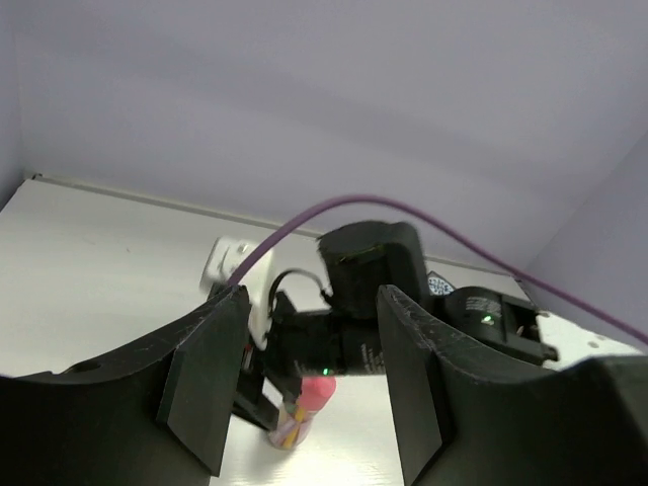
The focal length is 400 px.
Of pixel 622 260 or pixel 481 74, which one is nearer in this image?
pixel 481 74

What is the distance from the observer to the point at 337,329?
12.21 inches

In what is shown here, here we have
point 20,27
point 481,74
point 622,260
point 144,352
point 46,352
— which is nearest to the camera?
point 144,352

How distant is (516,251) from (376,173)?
0.497 metres

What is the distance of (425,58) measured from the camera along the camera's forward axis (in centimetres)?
69.1

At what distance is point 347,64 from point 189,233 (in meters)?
0.404

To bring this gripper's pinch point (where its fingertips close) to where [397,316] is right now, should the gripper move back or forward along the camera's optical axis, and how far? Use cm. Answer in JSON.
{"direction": "back", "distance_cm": 3.6}

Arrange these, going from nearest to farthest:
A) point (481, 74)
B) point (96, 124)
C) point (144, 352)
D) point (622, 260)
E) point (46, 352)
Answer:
1. point (144, 352)
2. point (46, 352)
3. point (96, 124)
4. point (481, 74)
5. point (622, 260)

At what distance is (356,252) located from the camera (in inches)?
10.44

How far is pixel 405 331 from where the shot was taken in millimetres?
102

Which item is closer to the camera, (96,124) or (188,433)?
(188,433)

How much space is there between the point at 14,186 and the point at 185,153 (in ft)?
0.936

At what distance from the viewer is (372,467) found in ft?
1.625

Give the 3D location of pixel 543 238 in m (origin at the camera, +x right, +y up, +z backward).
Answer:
(0.574, 0.028, -1.043)

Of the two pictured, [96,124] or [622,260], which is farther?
[622,260]

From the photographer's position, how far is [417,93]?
0.730 metres

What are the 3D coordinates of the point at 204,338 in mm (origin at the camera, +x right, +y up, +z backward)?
(-31, -22, -99)

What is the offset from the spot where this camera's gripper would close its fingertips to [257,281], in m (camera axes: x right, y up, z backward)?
(-0.043, -0.007, -0.132)

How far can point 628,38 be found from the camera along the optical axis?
72.7 cm

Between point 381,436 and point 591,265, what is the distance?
713 mm

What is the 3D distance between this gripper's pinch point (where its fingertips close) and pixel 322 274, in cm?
61.3

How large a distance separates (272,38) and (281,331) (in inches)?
20.12

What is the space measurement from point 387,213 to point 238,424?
574 mm

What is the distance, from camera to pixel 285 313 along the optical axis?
1.101 feet

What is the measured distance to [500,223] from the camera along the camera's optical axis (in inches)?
38.65

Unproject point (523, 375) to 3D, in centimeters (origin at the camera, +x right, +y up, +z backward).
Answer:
(3.2, -2.1, -6.4)

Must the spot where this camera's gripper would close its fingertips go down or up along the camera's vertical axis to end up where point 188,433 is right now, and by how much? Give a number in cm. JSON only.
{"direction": "down", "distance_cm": 2.6}
